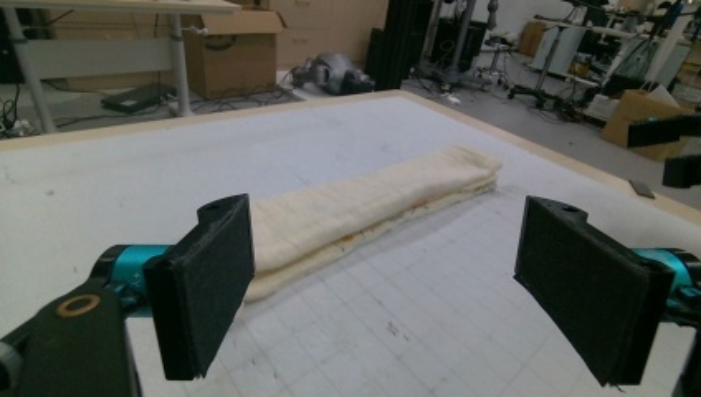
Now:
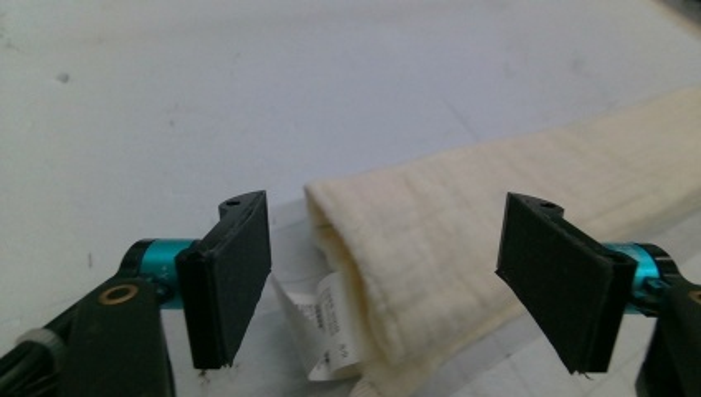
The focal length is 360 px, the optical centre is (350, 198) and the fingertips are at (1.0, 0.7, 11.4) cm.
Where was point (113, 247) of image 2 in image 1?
[88, 262]
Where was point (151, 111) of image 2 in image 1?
[107, 201]
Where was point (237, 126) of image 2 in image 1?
[163, 202]
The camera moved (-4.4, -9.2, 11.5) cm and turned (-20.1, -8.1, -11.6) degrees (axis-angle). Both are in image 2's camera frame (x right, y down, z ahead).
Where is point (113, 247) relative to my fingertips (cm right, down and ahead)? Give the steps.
In image 1: (88, 262)
Lens distortion: small
Corrected for the turn = (88, 262) rotated by (20.1, 8.1, 11.6) degrees = (160, 89)
Disparity in y = 89 - 247 = -158 px
Pixels from centre = 89 - 198 = -109 px
Depth = (focal length * move down - pixels from centre * move ahead) / disparity = (360 * (-9.2) - (-109) * 11.5) / (-158) = (-3312 - (-1253.5)) / (-158) = -2058.5 / (-158) = 13.0 cm
Right of the camera = (x - centre x) * depth / focal length = (113 - 350) * 13.0 / 360 = -8.6 cm
Down from the camera = (y - centre y) * depth / focal length = (247 - 198) * 13.0 / 360 = 1.8 cm
Offset = (right, down, depth) - fingertips = (-8.6, 1.8, 13.0) - (1.0, 0.7, 11.4) = (-9.6, 1.1, 1.6) cm
Between the fingers? no
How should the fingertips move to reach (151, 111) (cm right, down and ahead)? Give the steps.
In image 1: (107, 201)
Lens distortion: small
Corrected for the turn = (107, 201) rotated by (20.1, 8.1, 11.6) degrees = (176, 30)
Disparity in y = 30 - 111 = -81 px
Pixels from centre = 30 - 198 = -168 px
Depth = (focal length * move down - pixels from centre * move ahead) / disparity = (360 * (-9.2) - (-168) * 11.5) / (-81) = (-3312 - (-1932)) / (-81) = -1380 / (-81) = 17.0 cm
Right of the camera = (x - centre x) * depth / focal length = (151 - 350) * 17.0 / 360 = -9.4 cm
Down from the camera = (y - centre y) * depth / focal length = (111 - 198) * 17.0 / 360 = -4.1 cm
Offset = (right, down, depth) - fingertips = (-9.4, -4.1, 17.0) - (1.0, 0.7, 11.4) = (-10.4, -4.8, 5.6) cm
Between the fingers? no
